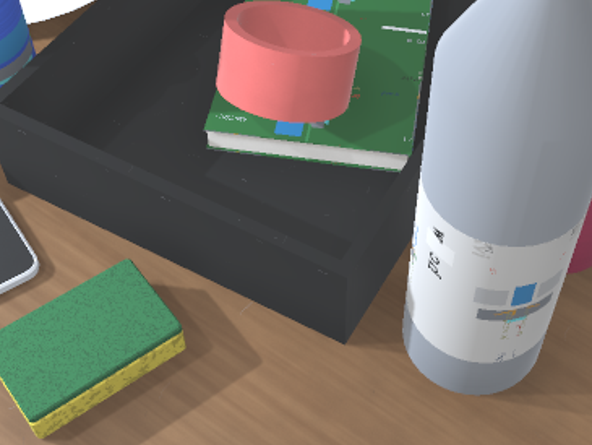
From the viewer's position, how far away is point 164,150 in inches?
28.01

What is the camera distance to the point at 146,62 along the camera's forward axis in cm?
76.4

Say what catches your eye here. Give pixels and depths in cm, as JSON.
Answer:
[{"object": "bottle", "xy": [511, 158], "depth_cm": 41.9}]

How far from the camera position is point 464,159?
17.20 inches

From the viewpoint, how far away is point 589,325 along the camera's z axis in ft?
2.034

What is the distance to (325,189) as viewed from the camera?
68.7cm

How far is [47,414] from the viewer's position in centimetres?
57.6
